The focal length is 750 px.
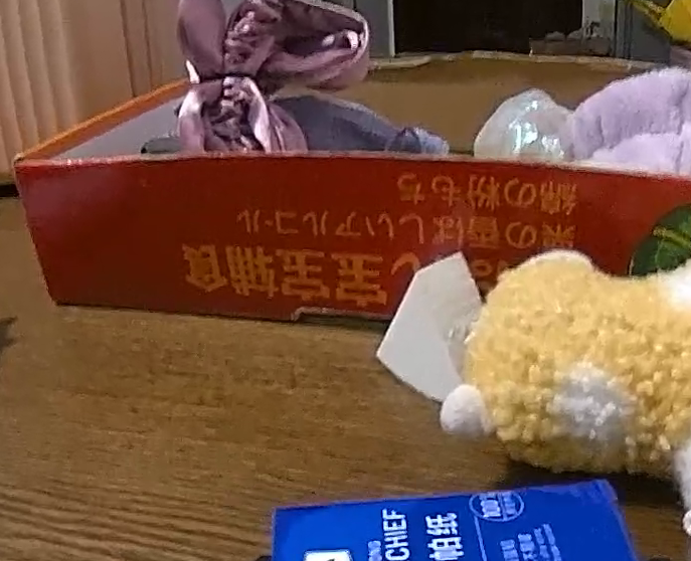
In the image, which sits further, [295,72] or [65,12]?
[65,12]

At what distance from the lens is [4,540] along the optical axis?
199mm

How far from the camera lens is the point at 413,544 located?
127mm

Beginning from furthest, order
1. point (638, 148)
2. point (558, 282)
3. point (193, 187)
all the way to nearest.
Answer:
point (193, 187)
point (638, 148)
point (558, 282)

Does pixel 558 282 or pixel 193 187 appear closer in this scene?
pixel 558 282

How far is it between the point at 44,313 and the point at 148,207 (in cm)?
8.9

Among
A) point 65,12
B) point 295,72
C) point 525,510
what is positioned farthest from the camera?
point 65,12

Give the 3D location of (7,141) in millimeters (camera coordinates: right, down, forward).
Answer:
(-248, -107, 503)

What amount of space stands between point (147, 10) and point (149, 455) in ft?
1.278

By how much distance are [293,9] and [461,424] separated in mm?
207

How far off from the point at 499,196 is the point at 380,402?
0.077 meters

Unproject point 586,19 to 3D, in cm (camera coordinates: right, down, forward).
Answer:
(143.3, -167.4, 432.2)

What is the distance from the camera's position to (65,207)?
30.7cm

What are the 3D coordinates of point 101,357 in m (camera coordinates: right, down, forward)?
(-0.099, 0.028, 0.290)

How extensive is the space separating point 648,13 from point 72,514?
2738 millimetres

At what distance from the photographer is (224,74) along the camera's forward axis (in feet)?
1.001

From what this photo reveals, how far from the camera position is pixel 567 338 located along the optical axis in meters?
0.173

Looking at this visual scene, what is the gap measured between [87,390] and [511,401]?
0.549ft

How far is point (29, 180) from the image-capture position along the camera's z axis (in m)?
0.307

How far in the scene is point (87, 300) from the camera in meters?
0.332

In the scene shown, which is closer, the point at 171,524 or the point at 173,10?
the point at 171,524

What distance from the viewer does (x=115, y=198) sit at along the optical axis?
0.968 feet

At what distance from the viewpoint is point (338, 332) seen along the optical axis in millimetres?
285
